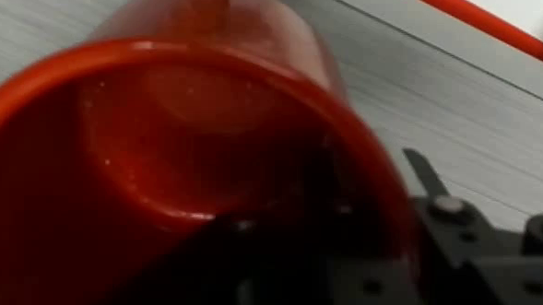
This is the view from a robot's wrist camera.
1. From the camera's point of view, is the spot at (109,250) or the spot at (445,110) farther away?
The spot at (445,110).
2. Looking at this photo, what's the depth of the spot at (540,193)? A rough figure will do.
28 centimeters.
3. Which would the camera see as farther away: the spot at (469,11) or the spot at (34,54)?
The spot at (469,11).
4. Tell me how far into the scene the spot at (190,221) sits, measured from the camera. A rough figure will do.
23 centimeters.
